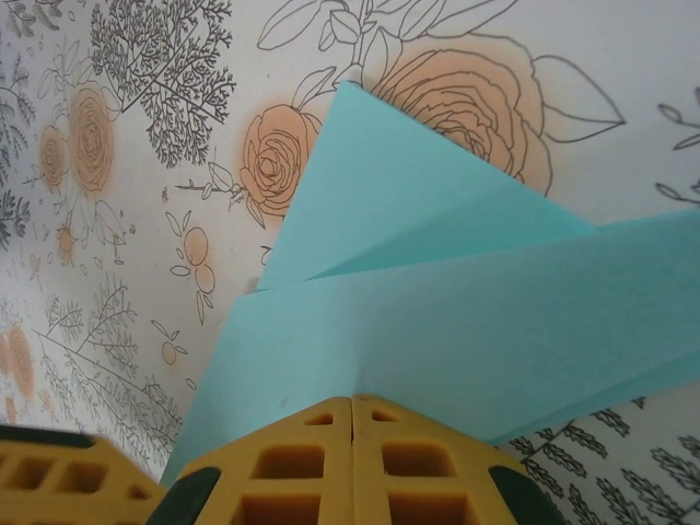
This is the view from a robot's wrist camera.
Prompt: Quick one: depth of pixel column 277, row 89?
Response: 10.0cm

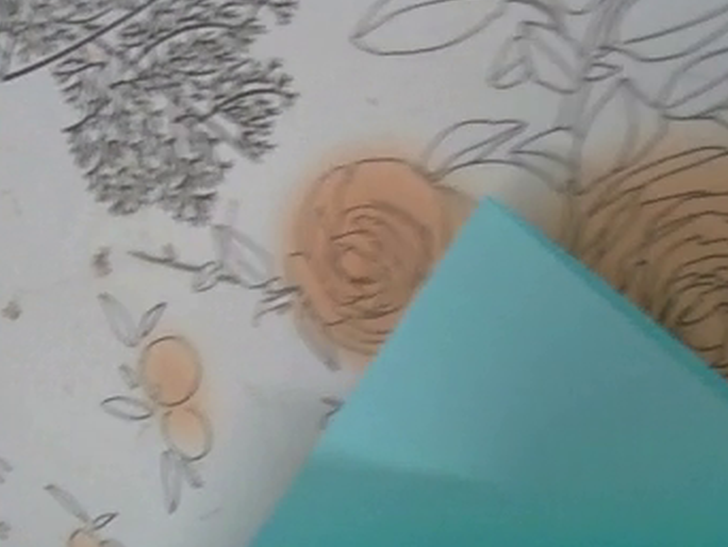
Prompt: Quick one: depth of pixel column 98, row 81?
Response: 13.6cm

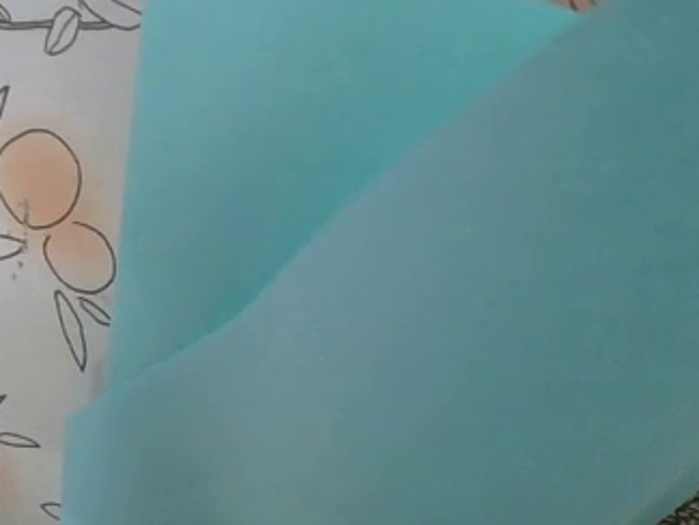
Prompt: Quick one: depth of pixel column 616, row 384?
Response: 7.5cm

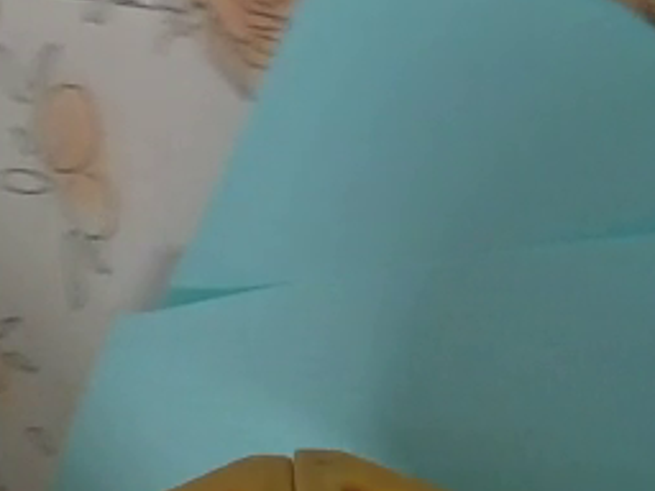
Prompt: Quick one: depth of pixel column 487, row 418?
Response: 9.3cm

